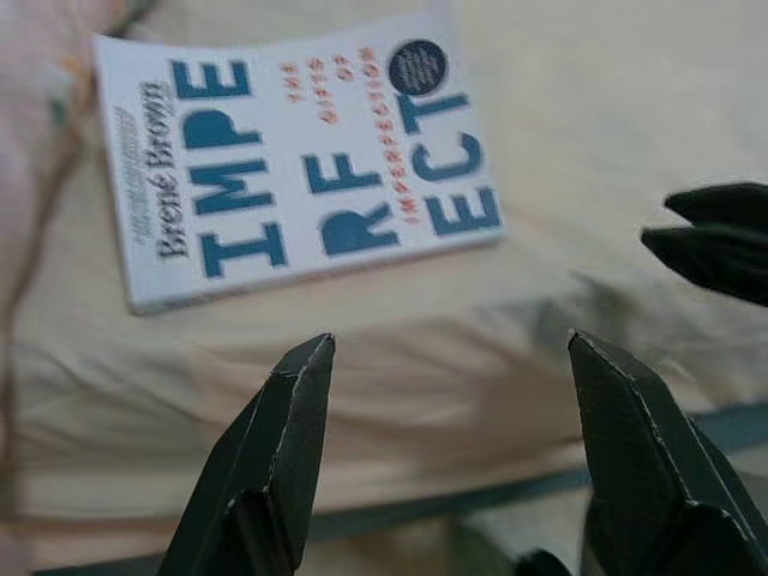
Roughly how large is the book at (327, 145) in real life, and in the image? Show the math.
Real span ≈ 19.1 cm
Endpoints: (110, 176), (478, 125)
Apparent span = √((478 - 110)² + (176 - 125)²) = 372 px
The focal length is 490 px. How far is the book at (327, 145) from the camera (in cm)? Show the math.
Distance from the camera = focal length · real span / apparent span = 490 · 19.1 / 372 = 25.2 cm
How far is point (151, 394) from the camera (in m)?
0.215
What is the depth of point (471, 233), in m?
0.263
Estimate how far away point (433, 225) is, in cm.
25.9
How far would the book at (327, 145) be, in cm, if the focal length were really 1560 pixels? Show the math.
Distance from the camera = focal length · real span / apparent span = 1560 · 19.1 / 372 = 80.1 cm
